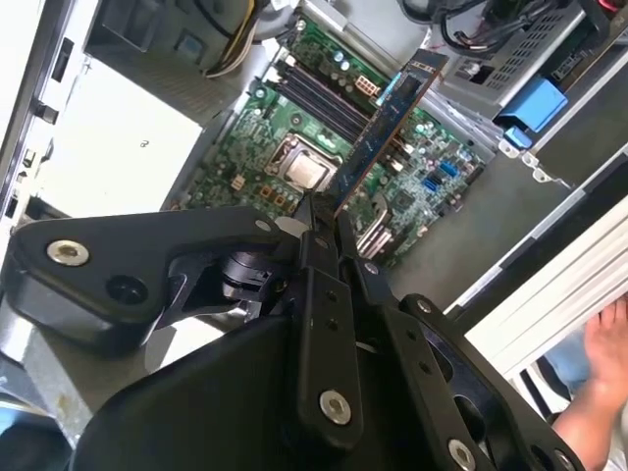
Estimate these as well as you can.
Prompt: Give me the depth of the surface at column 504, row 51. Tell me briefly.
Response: The surface at column 504, row 51 sits 29.7 cm from the camera.

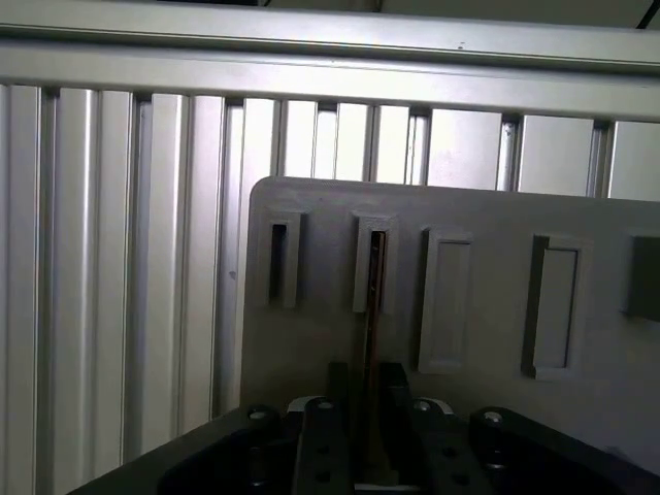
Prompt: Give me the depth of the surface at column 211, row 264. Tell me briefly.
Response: The surface at column 211, row 264 sits 17.8 cm from the camera.

